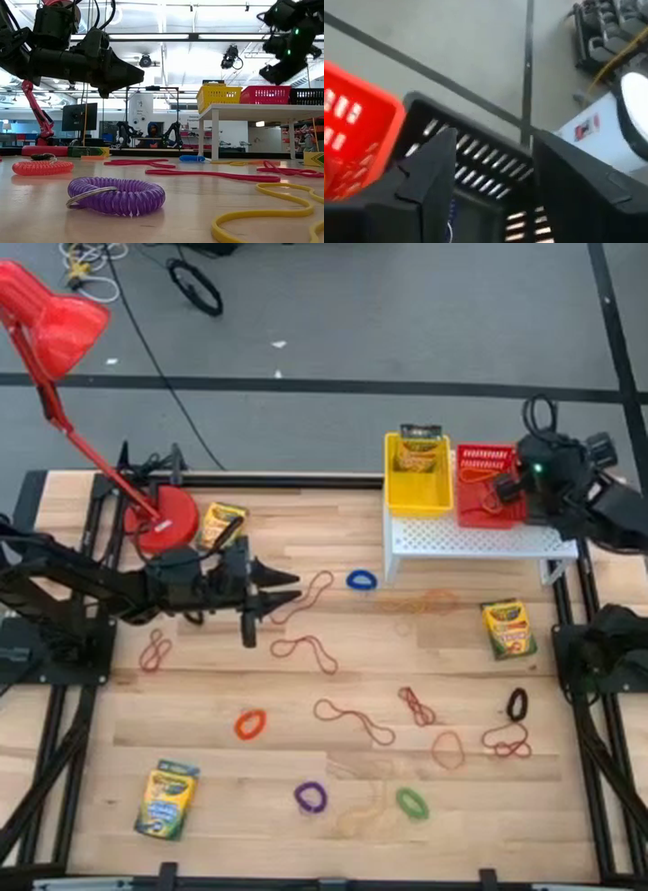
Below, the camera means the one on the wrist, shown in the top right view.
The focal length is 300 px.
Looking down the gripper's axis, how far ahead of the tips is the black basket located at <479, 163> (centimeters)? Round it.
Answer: 6 centimetres
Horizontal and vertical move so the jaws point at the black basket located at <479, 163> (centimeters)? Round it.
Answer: left: 1 centimetre and down: 5 centimetres
